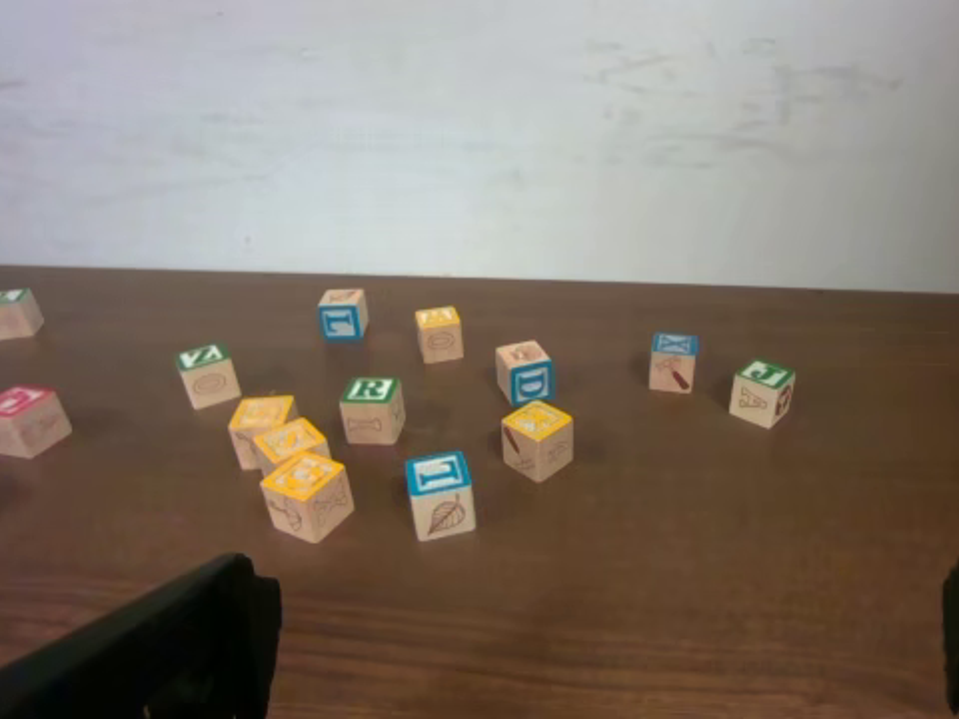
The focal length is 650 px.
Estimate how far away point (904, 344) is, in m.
0.520
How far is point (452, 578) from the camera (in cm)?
31.1
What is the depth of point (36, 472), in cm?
37.5
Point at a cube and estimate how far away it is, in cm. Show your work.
Pixel: (20, 420)
Opposite edges: (6, 390), (37, 453)
Span in the image = sqrt((37 - 6)^2 + (453 - 390)^2) = 70 px
Physical span ≈ 4.3 cm
Depth = focal length * physical span / span in the image = 650 * 4.3 / 70 = 39.9 cm
